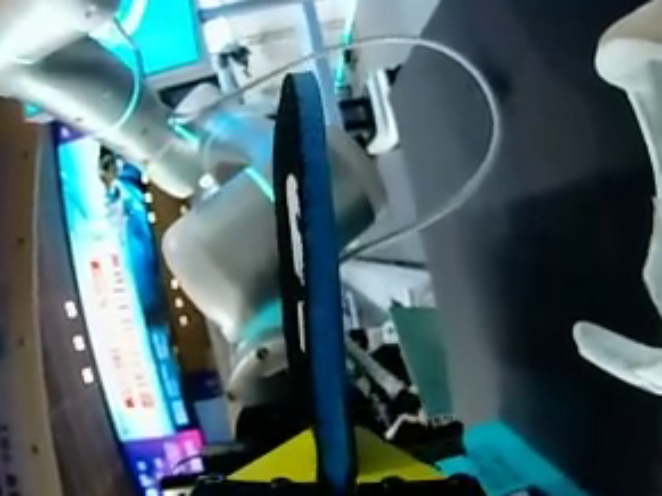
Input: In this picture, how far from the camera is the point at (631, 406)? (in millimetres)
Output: around 358 millimeters
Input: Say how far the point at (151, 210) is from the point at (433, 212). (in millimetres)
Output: around 5869 millimeters
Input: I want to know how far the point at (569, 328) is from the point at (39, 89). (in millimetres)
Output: around 600 millimeters
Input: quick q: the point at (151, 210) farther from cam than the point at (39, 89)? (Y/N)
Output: Y
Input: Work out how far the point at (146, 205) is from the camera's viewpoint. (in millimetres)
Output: around 6079 millimeters
